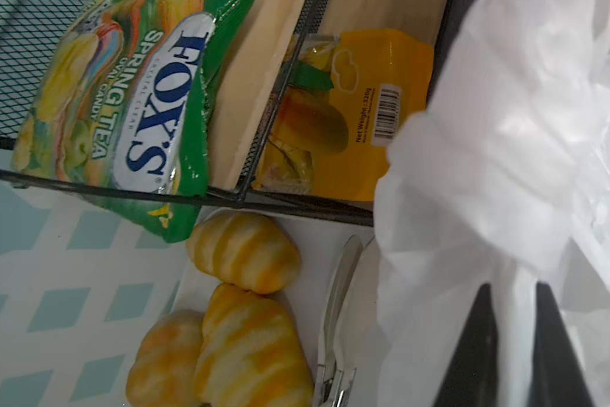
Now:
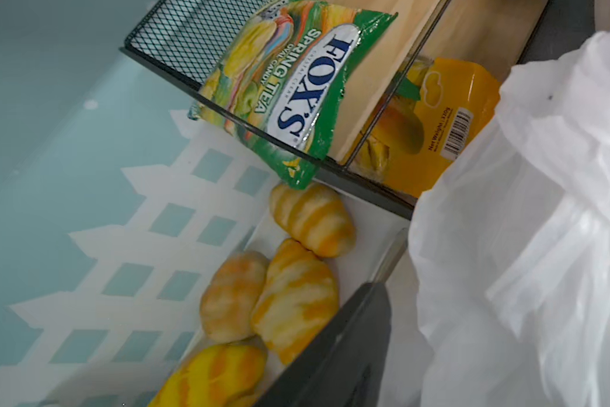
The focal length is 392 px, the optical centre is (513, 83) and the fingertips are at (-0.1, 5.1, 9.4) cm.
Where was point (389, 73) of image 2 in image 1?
[272, 64]
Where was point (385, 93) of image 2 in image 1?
[274, 89]
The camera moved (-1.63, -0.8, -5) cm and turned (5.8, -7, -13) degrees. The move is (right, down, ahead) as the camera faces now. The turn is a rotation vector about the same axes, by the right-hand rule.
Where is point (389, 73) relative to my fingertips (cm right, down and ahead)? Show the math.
Same point in image 1: (272, 64)
Lens distortion: small
Without the rotation = (272, 64) rotated by (-5.8, 7, 13) degrees = (340, 58)
Shift in x = 340 - 389 = -49 px
Pixels from centre = 340 - 513 = -173 px
Depth = (focal length · move right - pixels from centre · move ahead) / shift = (392 · (-1.63) - (-173) · (-5)) / (-49) = (-638.96 - 865) / (-49) = -1503.96 / (-49) = 30.7 cm
Right of the camera = (x - centre x) · depth / focal length = (389 - 513) · 30.7 / 392 = -9.7 cm
Down from the camera = (y - centre y) · depth / focal length = (73 - 83) · 30.7 / 392 = -0.8 cm
From the fingertips = (right, down, depth) - fingertips = (-9.7, -0.8, 30.7) - (-0.1, 5.1, 9.4) = (-9.6, -5.9, 21.3) cm
Between the fingers? no
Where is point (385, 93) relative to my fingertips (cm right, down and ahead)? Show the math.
Same point in image 1: (274, 89)
Lens distortion: small
Without the rotation = (274, 89) rotated by (-5.8, 7, 13) degrees = (335, 81)
Shift in x = 335 - 385 = -50 px
Pixels from centre = 335 - 513 = -178 px
Depth = (focal length · move right - pixels from centre · move ahead) / shift = (392 · (-1.63) - (-178) · (-5)) / (-50) = (-638.96 - 890) / (-50) = -1528.96 / (-50) = 30.6 cm
Right of the camera = (x - centre x) · depth / focal length = (385 - 513) · 30.6 / 392 = -10.0 cm
Down from the camera = (y - centre y) · depth / focal length = (93 - 83) · 30.6 / 392 = 0.8 cm
From the fingertips = (right, down, depth) - fingertips = (-10.0, 0.8, 30.6) - (-0.1, 5.1, 9.4) = (-9.9, -4.3, 21.2) cm
Between the fingers? no
